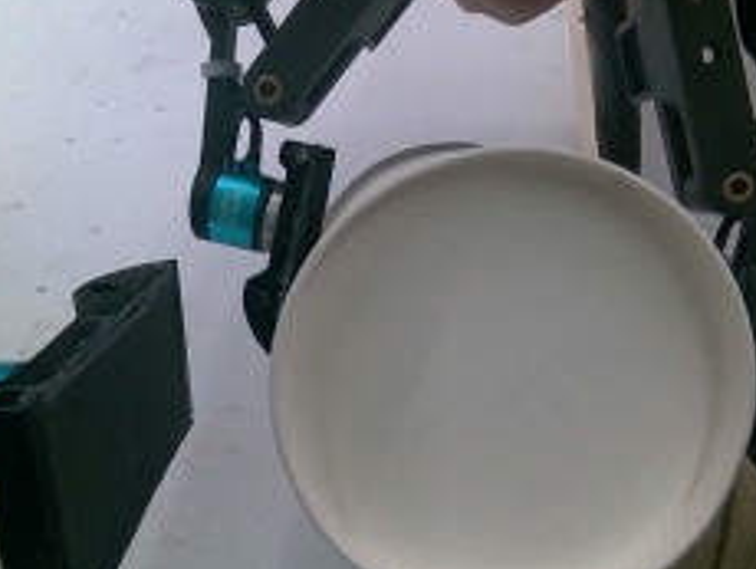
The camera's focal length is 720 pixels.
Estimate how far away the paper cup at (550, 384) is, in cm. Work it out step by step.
Real span ~ 5.3 cm
Endpoints: (274, 384), (754, 384)
Span in the image = 754 - 274 = 480 px
Distance = focal length * real span / span in the image = 720 * 5.3 / 480 = 8.0 cm
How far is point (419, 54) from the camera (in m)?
0.381
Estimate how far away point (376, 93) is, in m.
0.352
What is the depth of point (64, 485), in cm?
7.0
